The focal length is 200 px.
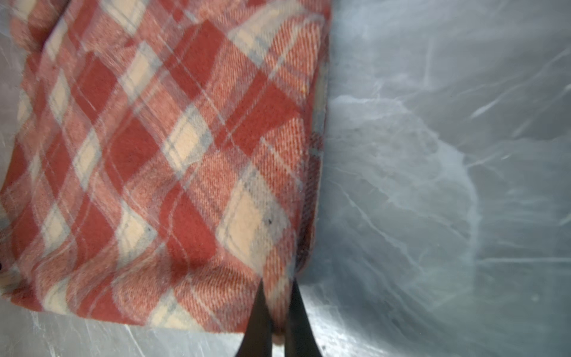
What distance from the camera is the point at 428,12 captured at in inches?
4.13

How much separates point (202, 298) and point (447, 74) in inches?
6.82

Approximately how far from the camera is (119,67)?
0.587 ft

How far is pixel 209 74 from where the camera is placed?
135mm

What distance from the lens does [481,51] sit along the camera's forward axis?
95 millimetres

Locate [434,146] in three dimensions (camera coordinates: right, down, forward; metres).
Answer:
(0.077, -0.012, 0.099)

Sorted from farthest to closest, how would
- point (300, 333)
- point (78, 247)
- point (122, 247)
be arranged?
point (78, 247)
point (122, 247)
point (300, 333)

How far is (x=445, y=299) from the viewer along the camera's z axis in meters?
0.09

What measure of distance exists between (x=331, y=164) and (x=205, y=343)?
141mm

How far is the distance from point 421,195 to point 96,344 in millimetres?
282

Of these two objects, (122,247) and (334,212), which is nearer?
(334,212)

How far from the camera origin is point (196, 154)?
133 millimetres

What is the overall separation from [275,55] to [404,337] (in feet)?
0.51

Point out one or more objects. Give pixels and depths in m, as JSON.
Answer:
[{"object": "skirt", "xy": [170, 170], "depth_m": 0.141}]

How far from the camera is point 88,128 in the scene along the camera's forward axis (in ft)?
0.63

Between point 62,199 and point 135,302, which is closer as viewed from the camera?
point 135,302

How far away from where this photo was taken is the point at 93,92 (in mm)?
192

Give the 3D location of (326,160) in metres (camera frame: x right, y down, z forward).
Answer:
(0.028, -0.007, 0.118)
